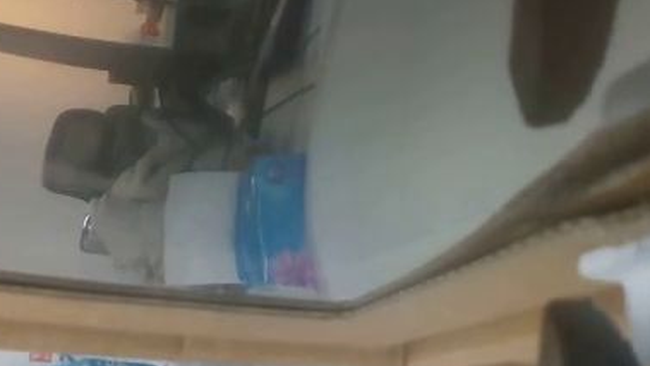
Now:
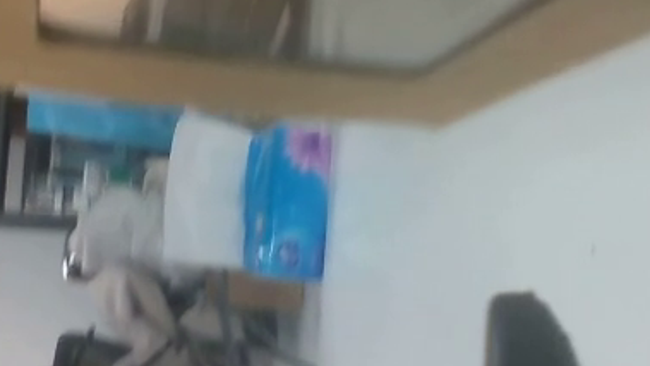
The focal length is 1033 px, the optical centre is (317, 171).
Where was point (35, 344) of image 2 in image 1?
out of view
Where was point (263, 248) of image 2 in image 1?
out of view
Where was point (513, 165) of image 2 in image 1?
out of view
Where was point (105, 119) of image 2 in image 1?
out of view
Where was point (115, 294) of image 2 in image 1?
out of view
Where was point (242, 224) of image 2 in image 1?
out of view
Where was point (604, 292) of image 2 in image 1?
out of view
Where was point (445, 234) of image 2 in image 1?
out of view
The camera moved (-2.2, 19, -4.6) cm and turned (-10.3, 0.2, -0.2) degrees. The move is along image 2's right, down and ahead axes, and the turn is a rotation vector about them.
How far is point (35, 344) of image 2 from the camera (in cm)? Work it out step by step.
In image 1: out of view, so can't triangulate
Depth by eye ≈ 287.9 cm
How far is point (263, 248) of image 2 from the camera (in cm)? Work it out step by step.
In image 1: out of view, so can't triangulate
Depth by eye ≈ 95.5 cm
